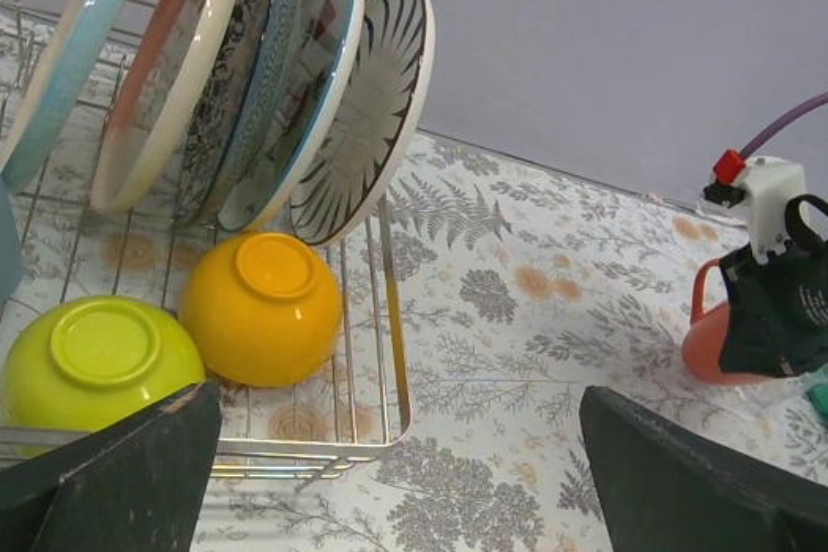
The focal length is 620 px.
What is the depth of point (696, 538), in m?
0.093
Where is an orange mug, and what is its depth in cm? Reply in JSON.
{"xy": [707, 336], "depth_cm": 55.1}
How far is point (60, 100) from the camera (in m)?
0.316
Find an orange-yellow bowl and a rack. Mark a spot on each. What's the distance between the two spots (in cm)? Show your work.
Orange-yellow bowl: pixel (262, 297), depth ≈ 37.1 cm
Rack: pixel (2, 44), depth ≈ 52.0 cm
Difference across the image ≈ 34.0 cm
Depth difference = 52.0 − 37.1 = 14.9 cm
Distance = √(difference across the image² + depth difference²) = √(34.0² + 14.9²) = 37.1 cm
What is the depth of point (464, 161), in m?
0.671
